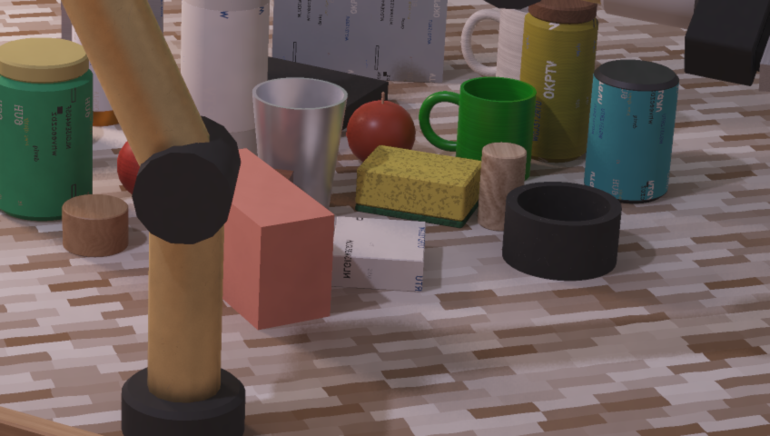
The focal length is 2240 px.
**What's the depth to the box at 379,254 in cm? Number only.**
175

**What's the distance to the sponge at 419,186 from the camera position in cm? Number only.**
187

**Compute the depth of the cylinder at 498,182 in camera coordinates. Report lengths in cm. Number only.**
186

